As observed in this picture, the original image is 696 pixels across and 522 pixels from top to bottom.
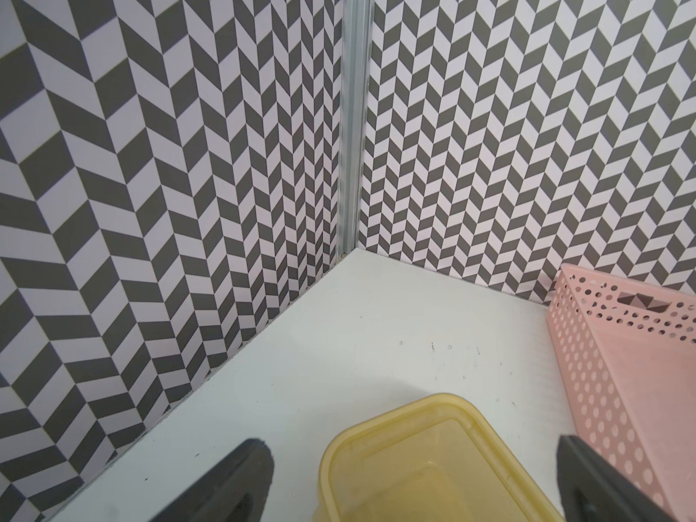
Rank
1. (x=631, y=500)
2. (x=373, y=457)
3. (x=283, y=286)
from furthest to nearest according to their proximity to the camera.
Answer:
(x=283, y=286), (x=373, y=457), (x=631, y=500)

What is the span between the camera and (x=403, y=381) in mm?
321

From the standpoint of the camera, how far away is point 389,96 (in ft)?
1.51

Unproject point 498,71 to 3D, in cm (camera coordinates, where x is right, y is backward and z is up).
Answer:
(21.0, -38.9, 24.6)

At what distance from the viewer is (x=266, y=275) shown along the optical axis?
1.423 ft

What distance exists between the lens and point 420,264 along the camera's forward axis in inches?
21.85

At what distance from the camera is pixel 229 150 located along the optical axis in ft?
1.06

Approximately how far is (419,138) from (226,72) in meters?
0.29

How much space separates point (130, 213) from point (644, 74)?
0.57m

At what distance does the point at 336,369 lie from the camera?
0.33m

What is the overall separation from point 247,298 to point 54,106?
250 mm

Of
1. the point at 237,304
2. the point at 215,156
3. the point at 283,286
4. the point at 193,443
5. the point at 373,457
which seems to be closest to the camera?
the point at 373,457

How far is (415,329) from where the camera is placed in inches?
15.55

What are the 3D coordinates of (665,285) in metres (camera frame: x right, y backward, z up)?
(0.487, -0.401, -0.035)

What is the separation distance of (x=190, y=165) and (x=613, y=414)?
0.44 m

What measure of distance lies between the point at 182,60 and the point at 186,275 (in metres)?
0.18

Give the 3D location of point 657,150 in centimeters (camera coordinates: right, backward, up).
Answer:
(41.1, -35.1, 13.9)

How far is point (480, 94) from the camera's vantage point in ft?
1.34

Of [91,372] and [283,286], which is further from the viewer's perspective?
[283,286]

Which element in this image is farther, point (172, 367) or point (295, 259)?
point (295, 259)

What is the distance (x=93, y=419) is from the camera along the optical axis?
0.911 feet

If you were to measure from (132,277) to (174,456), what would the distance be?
146mm

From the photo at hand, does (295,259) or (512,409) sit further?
(295,259)
